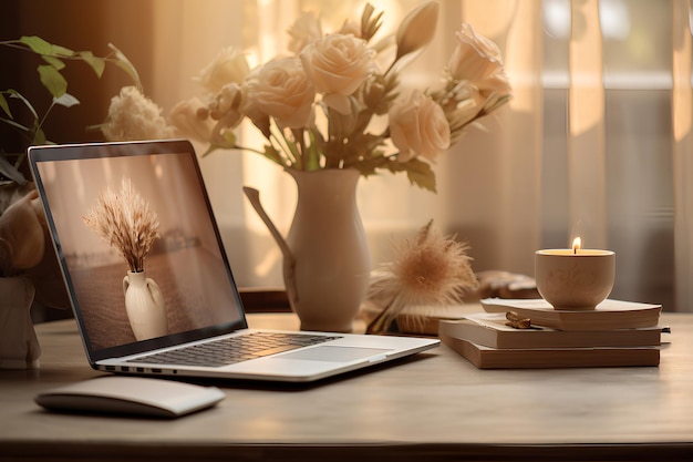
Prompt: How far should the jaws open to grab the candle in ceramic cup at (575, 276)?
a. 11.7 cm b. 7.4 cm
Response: b.

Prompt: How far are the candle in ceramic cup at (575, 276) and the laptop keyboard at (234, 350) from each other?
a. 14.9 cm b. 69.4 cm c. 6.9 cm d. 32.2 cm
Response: d.

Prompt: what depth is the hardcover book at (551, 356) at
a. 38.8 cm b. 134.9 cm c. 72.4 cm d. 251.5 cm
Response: b.

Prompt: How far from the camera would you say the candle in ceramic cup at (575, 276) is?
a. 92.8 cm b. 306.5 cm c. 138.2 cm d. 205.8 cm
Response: c.

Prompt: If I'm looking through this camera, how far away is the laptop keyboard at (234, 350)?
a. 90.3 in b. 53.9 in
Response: b.

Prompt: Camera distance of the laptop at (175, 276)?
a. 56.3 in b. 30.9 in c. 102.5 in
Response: a.

